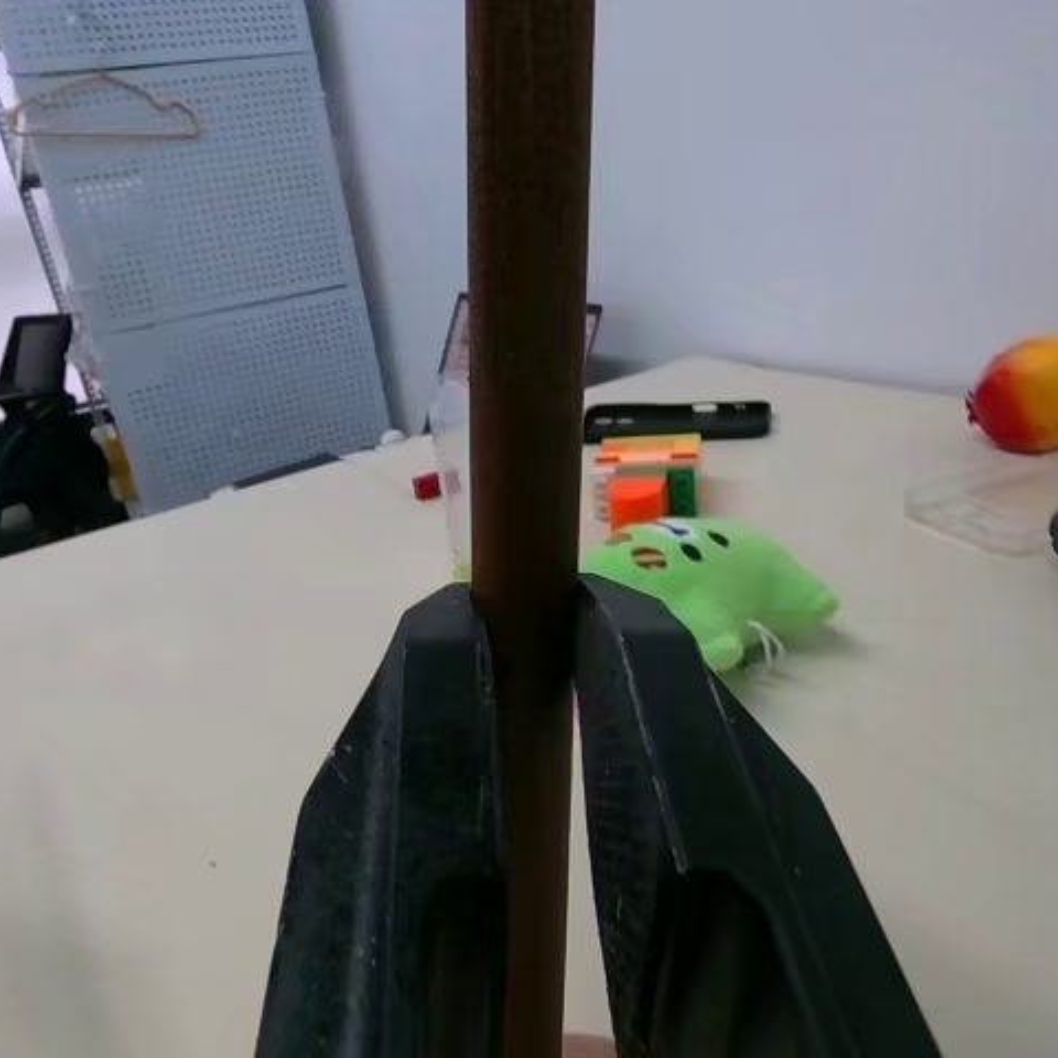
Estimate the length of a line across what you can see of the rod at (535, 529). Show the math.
Actual span ≈ 1.1 cm
Edge pixels: (472, 529), (578, 529)
Span in the image = 578 - 472 = 106 px
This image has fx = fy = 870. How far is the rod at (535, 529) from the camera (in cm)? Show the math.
Depth = focal length × actual span / span in the image = 870 × 1.1 / 106 = 9.0 cm
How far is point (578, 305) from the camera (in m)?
0.086
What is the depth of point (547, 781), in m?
0.101
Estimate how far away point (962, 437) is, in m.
0.535
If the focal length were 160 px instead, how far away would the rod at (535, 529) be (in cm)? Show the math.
Depth = focal length × actual span / span in the image = 160 × 1.1 / 106 = 1.7 cm
